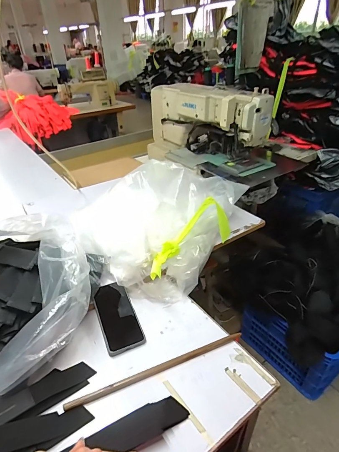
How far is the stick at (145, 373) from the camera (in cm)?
53.7
